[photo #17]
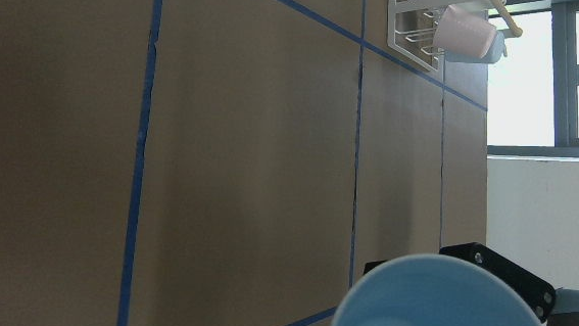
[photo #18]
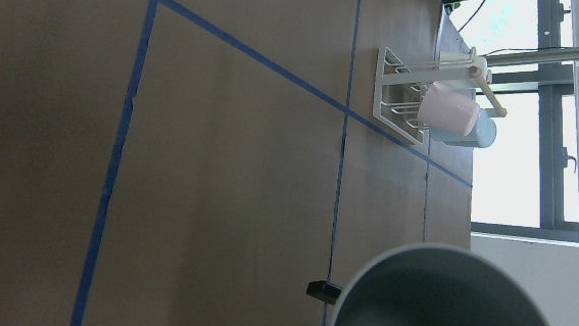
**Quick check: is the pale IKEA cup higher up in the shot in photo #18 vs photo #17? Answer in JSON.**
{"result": "no"}

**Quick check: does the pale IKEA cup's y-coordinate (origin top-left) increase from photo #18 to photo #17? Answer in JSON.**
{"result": "no"}

